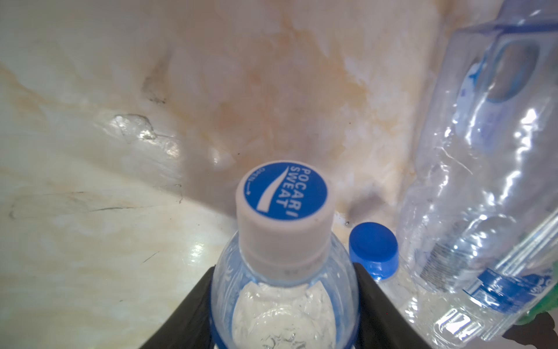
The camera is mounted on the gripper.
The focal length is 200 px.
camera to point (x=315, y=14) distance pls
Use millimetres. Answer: 74
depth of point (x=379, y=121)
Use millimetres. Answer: 107
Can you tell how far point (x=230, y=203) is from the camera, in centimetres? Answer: 11
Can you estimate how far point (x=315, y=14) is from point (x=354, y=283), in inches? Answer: 4
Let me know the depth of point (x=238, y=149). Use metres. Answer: 0.09
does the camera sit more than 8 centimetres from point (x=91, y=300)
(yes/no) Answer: Yes.
